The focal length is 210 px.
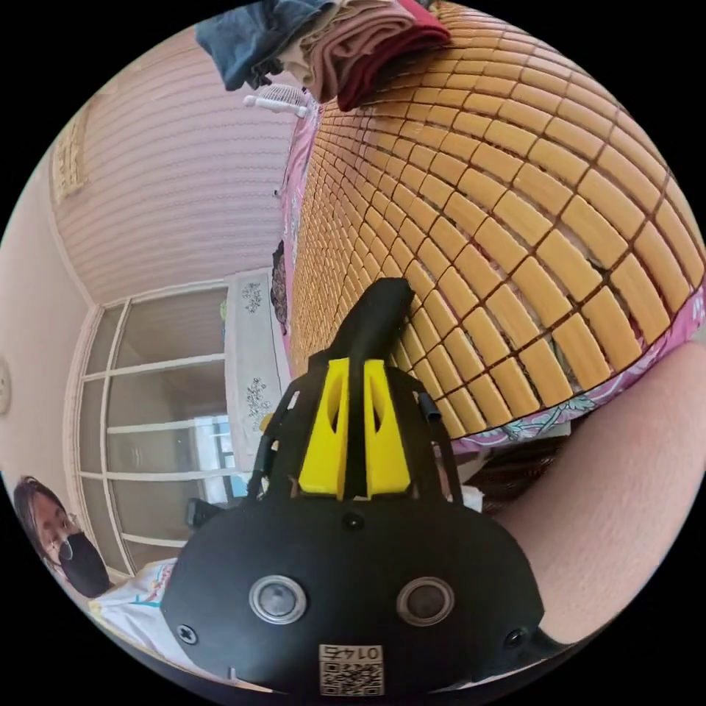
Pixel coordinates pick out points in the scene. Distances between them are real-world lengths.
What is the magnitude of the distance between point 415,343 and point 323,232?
38.3 cm

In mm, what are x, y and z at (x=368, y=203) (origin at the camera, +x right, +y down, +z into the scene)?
(19, -202, 221)

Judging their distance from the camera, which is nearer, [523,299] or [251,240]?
[523,299]

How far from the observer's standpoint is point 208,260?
1638mm

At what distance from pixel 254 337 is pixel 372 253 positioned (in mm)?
1623

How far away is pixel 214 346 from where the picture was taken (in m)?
1.654

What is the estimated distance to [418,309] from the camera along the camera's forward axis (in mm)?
179

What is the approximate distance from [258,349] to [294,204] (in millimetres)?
1137

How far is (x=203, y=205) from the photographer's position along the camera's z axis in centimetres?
116.9

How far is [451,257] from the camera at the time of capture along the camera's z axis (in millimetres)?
131

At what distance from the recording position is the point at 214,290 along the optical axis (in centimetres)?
187.2

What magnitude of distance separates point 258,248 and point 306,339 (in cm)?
161.8

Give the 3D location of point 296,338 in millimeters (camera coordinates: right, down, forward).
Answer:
(-289, -111, 1015)

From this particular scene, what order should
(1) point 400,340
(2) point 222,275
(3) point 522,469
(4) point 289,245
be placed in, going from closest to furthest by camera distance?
(1) point 400,340, (3) point 522,469, (4) point 289,245, (2) point 222,275

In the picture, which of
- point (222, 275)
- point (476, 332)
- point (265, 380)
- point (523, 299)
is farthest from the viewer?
point (222, 275)

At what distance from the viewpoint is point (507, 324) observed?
0.103m

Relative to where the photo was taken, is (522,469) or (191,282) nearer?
(522,469)

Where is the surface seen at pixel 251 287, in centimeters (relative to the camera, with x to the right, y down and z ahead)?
(-101.4, -72.1, 183.3)

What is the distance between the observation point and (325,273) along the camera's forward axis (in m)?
0.452

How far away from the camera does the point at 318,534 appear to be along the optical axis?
0.134 feet

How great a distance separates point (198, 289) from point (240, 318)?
781 mm

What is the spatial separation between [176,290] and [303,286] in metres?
2.115
